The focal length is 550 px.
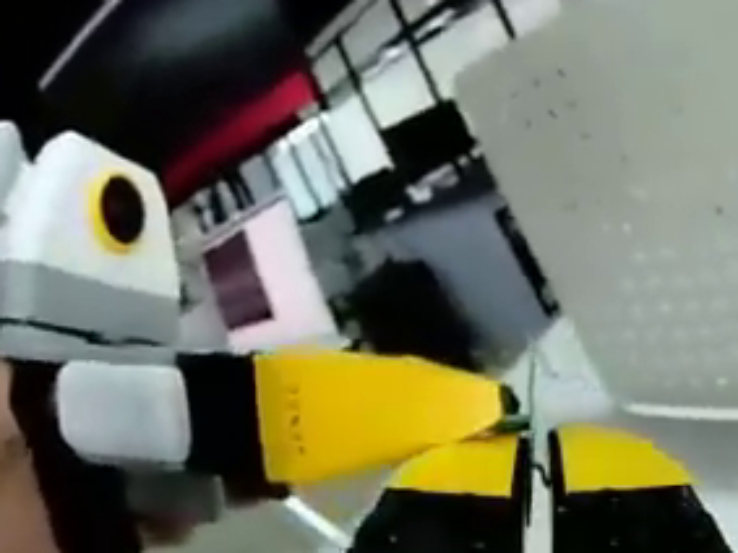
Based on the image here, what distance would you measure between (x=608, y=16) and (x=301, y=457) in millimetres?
330

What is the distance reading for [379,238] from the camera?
116.46 inches

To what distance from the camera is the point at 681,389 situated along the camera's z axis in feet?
1.429

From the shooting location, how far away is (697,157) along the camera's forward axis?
0.307 meters

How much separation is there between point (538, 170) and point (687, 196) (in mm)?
132

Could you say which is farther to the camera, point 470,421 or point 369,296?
point 369,296

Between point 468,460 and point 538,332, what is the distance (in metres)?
2.455

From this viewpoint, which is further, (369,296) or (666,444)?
(369,296)

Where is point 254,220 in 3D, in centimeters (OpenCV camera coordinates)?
(-19.3, -8.6, 90.7)

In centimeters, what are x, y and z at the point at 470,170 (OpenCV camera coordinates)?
(59.1, -61.7, 315.6)

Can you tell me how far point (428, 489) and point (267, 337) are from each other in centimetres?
90.1

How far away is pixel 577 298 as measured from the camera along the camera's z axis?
0.477 metres

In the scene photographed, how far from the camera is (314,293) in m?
0.852

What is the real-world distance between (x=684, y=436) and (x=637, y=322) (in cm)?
12.0

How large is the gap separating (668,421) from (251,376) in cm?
47.2

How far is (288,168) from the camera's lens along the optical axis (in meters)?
6.361

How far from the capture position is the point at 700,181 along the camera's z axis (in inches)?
12.41

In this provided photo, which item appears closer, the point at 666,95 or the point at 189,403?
the point at 189,403

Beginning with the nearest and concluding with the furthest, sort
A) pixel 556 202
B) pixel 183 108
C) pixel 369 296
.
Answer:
pixel 556 202, pixel 183 108, pixel 369 296

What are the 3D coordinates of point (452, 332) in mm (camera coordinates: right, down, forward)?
(418, 289, 2820)

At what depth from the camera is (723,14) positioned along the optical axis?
0.241 m

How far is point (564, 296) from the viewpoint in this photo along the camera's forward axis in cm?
48.8

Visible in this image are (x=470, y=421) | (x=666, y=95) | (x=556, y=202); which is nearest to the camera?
(x=470, y=421)
